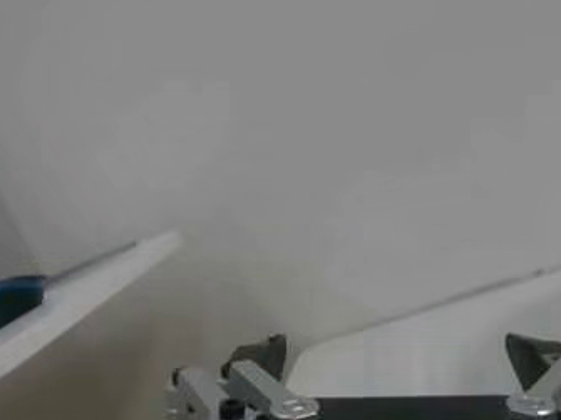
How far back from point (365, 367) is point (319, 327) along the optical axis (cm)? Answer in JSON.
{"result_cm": 12.7}

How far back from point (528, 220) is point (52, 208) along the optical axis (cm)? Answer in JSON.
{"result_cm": 15.0}

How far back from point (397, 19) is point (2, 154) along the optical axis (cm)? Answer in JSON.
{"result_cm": 16.1}

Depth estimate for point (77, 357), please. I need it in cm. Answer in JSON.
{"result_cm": 82.6}

